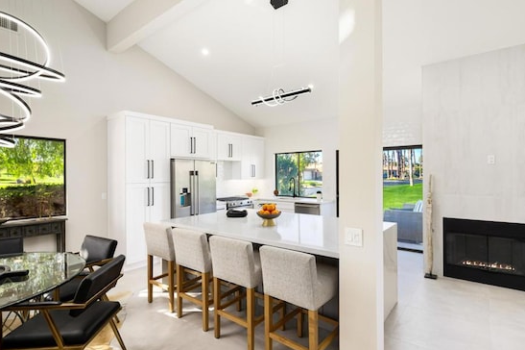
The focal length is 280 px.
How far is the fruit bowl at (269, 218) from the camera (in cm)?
307.2
